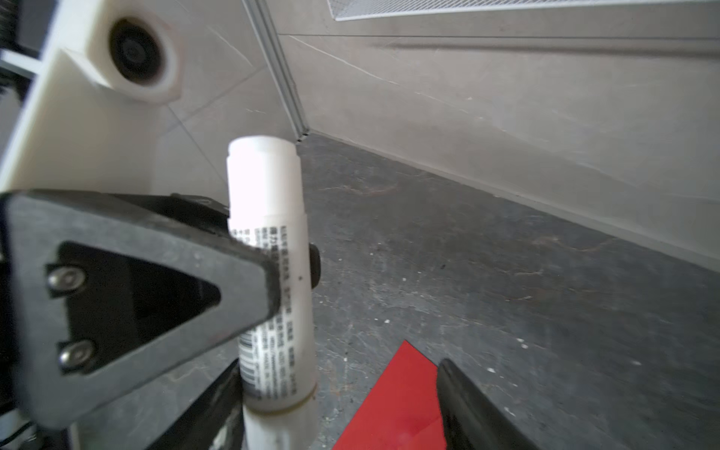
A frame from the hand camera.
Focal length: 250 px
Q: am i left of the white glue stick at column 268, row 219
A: no
